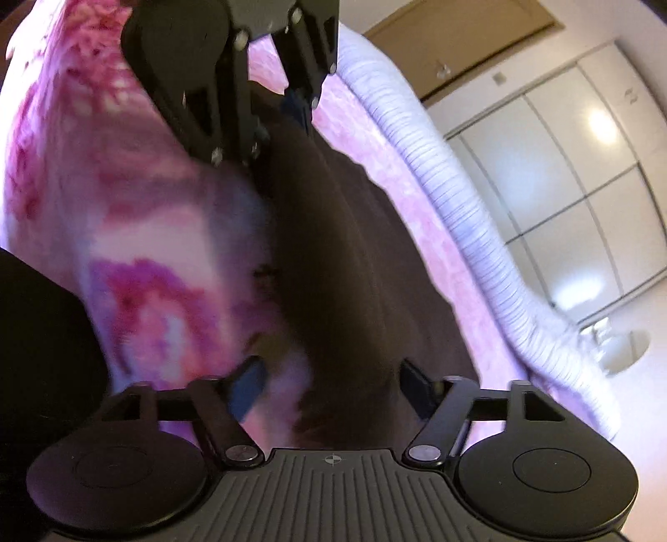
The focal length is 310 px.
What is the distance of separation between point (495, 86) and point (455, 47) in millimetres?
351

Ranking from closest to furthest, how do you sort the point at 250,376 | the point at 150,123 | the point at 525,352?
the point at 250,376 < the point at 150,123 < the point at 525,352

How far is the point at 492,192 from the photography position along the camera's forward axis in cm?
156.0

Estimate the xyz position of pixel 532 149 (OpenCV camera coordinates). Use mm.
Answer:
(1152, -781, 1331)

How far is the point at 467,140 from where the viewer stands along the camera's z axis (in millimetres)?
1530

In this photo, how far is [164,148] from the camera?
15.2 cm

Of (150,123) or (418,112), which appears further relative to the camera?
(418,112)

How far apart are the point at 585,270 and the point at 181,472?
194.9 cm

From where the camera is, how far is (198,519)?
0.120 ft

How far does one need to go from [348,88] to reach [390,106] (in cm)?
13.6

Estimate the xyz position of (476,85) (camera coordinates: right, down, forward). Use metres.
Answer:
(0.866, -1.183, 1.366)

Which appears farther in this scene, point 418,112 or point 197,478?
point 418,112

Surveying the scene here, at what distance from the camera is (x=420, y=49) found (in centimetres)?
142.8

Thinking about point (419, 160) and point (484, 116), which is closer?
point (419, 160)

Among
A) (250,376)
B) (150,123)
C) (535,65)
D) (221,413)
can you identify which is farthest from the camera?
(535,65)

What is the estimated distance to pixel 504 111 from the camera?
1.339 metres

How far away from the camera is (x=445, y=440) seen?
61 millimetres

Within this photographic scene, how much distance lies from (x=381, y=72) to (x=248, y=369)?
896 millimetres

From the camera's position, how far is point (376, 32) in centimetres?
151.1

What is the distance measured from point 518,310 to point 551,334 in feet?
0.433

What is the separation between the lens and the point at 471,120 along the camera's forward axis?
1.468 meters

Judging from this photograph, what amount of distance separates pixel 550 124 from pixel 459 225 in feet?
4.251

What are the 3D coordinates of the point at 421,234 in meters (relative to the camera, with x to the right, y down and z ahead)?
(0.156, -0.088, 0.497)
